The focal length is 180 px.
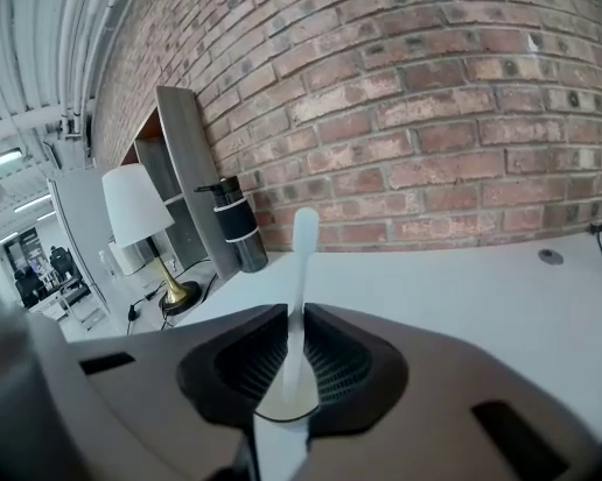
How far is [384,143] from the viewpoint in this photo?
0.938ft

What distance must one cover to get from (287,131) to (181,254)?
59.3 centimetres

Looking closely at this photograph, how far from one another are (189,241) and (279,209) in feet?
1.433

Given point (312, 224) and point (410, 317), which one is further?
point (410, 317)

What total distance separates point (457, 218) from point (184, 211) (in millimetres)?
845

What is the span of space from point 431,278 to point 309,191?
0.310m

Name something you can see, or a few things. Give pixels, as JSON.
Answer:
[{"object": "white toothbrush", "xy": [299, 274]}]

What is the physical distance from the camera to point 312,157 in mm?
360

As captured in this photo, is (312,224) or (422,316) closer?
(312,224)

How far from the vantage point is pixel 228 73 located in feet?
1.068

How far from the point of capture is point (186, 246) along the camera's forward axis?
2.063 ft

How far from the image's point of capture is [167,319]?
1.196 feet

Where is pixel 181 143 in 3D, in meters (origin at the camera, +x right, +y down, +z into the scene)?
(-0.328, -0.258, 0.382)

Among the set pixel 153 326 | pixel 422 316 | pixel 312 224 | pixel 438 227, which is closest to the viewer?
pixel 312 224

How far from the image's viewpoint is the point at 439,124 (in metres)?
0.225

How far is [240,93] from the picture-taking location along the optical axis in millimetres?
344

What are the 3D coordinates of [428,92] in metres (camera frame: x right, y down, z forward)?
(0.226, -0.248, 0.205)

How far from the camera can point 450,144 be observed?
0.765 ft
